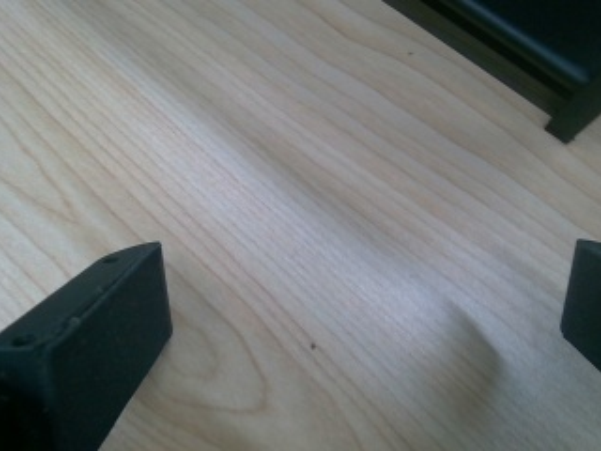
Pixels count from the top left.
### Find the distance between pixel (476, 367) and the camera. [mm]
102 millimetres

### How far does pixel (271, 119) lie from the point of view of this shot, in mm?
126 millimetres

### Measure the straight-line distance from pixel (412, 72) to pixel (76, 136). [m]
0.109 metres

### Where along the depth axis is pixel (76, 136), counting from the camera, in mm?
116 millimetres

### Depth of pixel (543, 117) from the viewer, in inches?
5.5 inches

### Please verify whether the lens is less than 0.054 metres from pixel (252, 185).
no

